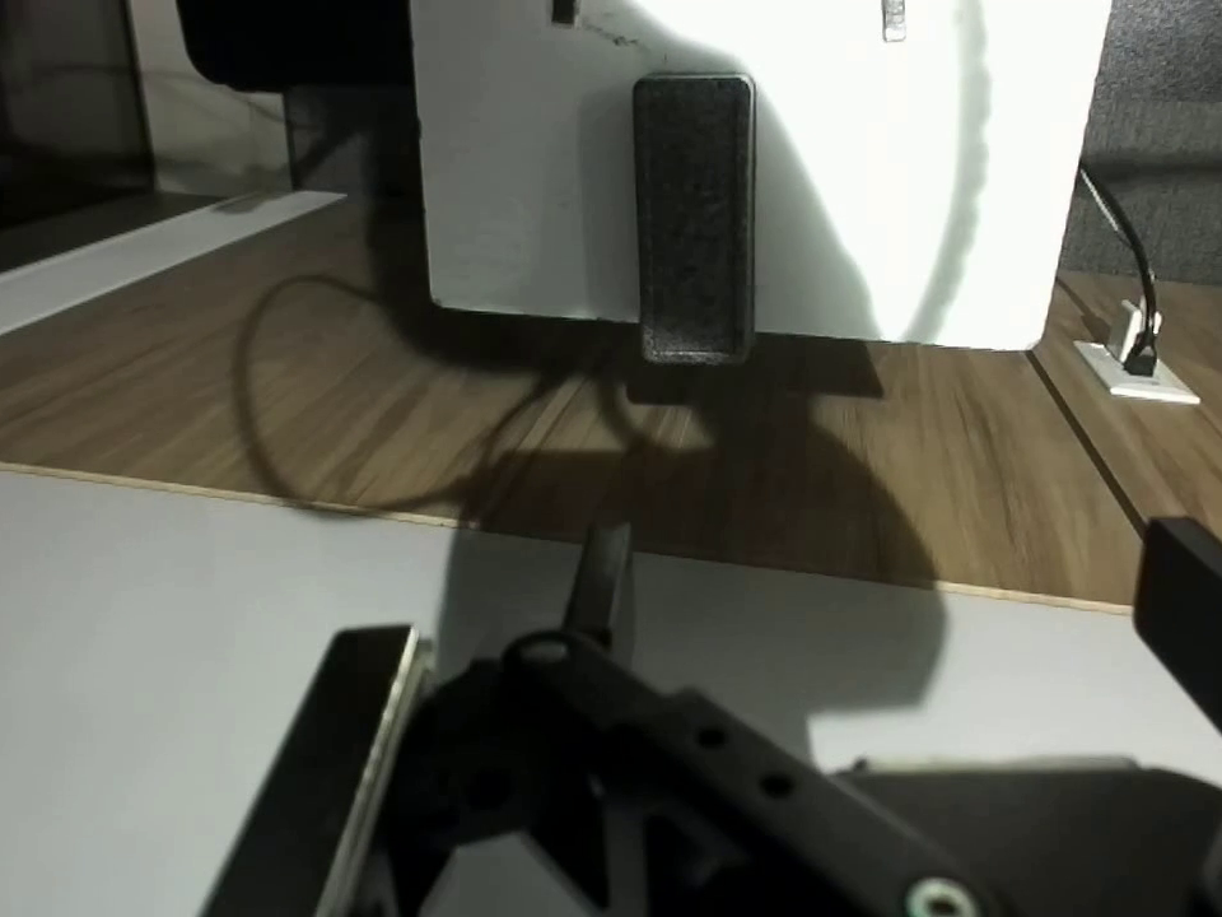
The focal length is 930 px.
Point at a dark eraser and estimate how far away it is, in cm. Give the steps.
Position in the image: (693, 110)
Edges: (694, 75), (694, 362)
Apparent size = 362 - 75 = 287 px
Real size ~ 12.7 cm
Depth = focal length * real size / apparent size = 930 * 12.7 / 287 = 41.2 cm
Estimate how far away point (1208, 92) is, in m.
0.455
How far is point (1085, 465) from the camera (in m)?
0.744
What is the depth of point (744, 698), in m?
0.464
